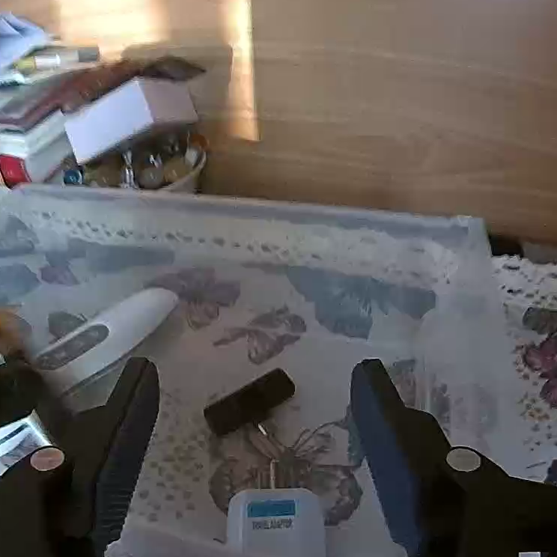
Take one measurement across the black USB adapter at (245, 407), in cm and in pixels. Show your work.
Actual size ≈ 4.5 cm
Edges: (209, 428), (293, 381)
Size in pixels = sqrt((293 - 209)^2 + (428 - 381)^2) = 96 px
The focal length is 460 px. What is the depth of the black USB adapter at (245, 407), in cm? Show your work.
Depth = focal length * actual size / size in pixels = 460 * 4.5 / 96 = 21.6 cm
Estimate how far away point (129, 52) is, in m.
0.329
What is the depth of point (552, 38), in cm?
22.5
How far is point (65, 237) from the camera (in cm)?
30.1
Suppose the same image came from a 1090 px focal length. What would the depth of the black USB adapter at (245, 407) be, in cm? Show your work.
Depth = focal length * actual size / size in pixels = 1090 * 4.5 / 96 = 51.1 cm
